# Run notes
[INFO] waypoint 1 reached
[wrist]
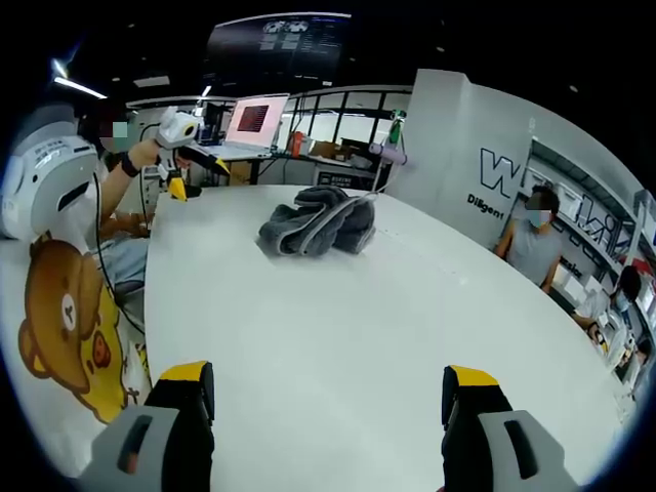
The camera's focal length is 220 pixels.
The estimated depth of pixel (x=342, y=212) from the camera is forty-one centimetres.
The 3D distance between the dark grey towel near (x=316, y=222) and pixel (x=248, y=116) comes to sixty-seven centimetres.
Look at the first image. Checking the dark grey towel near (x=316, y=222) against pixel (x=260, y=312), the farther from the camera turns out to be the dark grey towel near (x=316, y=222).
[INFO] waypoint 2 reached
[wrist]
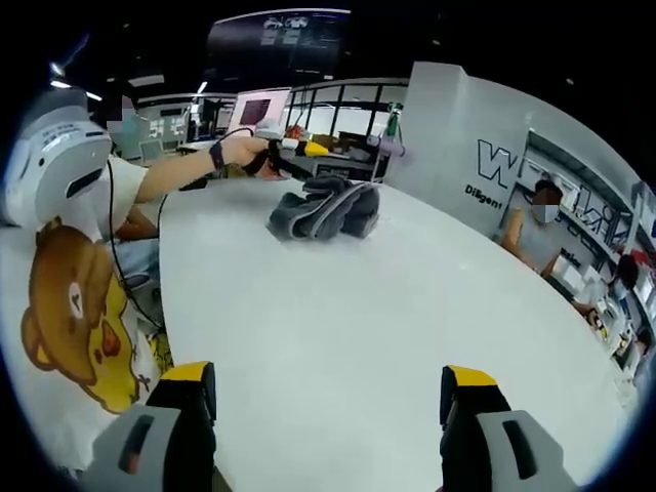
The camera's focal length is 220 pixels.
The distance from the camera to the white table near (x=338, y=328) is twenty-five centimetres.
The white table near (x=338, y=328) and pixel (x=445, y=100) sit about two hundred ninety-six centimetres from each other.
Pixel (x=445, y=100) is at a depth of one hundred eighty-one centimetres.
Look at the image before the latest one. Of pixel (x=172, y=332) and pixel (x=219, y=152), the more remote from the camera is pixel (x=219, y=152).
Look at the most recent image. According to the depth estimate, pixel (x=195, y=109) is three hundred fifty-one centimetres from the camera.
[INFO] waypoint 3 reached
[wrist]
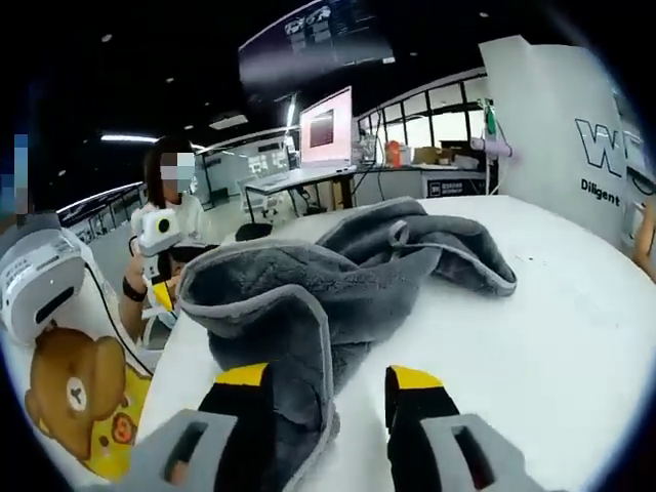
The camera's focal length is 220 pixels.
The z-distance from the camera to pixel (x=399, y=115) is four hundred eleven centimetres.
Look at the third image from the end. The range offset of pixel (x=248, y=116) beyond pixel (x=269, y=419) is fifty-three centimetres.
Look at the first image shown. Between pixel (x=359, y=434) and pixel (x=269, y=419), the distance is eight centimetres.
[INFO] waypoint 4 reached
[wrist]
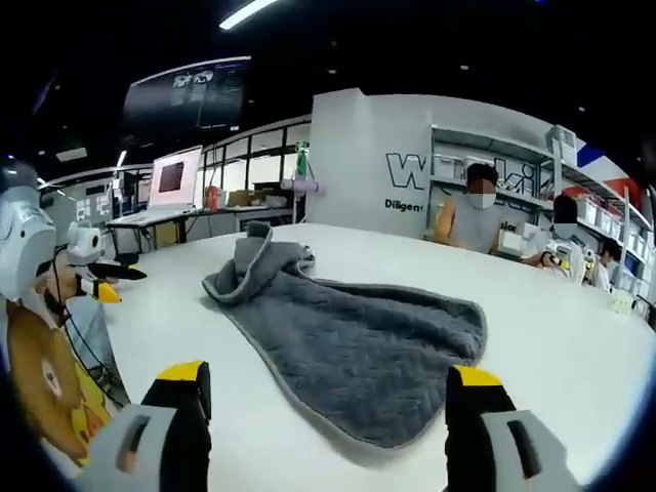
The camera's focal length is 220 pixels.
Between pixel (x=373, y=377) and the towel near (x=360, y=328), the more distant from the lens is the towel near (x=360, y=328).
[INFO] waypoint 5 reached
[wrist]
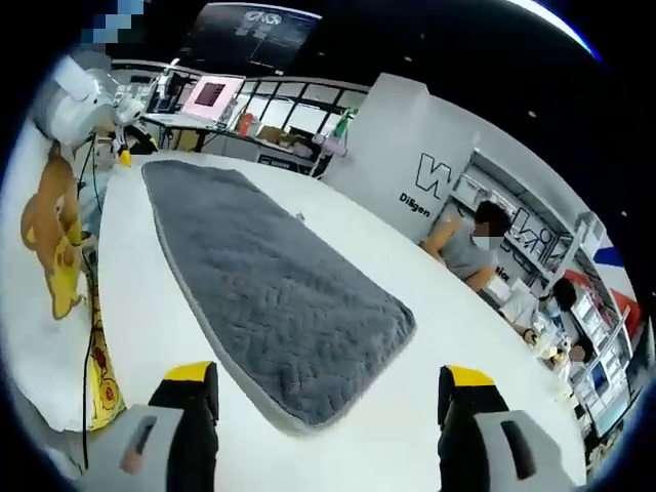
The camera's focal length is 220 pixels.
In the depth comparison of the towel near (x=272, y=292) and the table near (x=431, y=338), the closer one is the towel.
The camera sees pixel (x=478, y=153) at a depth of one hundred sixty-one centimetres.
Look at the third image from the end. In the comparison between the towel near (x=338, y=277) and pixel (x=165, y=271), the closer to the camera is the towel near (x=338, y=277).
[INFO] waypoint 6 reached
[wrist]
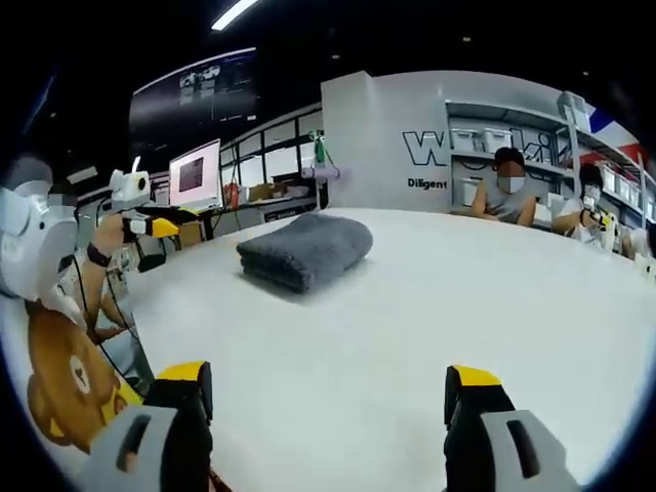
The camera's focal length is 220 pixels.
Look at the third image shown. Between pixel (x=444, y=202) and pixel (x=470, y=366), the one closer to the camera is pixel (x=470, y=366).
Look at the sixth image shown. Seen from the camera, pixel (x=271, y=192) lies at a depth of two hundred ninety-five centimetres.
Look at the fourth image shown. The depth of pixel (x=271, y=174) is three hundred ninety-two centimetres.
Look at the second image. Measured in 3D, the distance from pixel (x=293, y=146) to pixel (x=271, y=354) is forty-one centimetres.
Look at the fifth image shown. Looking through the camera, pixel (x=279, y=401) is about fourteen centimetres away.
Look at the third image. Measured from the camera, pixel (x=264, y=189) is forty-eight centimetres away.
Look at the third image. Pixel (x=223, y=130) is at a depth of four hundred ten centimetres.
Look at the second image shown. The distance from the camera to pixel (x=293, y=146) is forty-one centimetres.
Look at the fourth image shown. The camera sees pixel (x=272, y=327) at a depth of twenty-six centimetres.
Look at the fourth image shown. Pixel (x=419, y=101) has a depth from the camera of two hundred five centimetres.
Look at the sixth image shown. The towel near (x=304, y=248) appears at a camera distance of thirty-three centimetres.
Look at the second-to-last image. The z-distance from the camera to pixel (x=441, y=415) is seven centimetres.
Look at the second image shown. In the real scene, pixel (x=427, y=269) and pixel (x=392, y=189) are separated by ninety-three centimetres, point to point.
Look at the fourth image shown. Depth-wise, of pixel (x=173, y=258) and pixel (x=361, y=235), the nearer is pixel (x=173, y=258).
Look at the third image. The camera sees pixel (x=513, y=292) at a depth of twenty-one centimetres.
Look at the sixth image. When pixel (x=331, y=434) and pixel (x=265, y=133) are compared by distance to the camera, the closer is pixel (x=331, y=434).
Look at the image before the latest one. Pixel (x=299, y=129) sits three hundred forty-four centimetres from the camera.
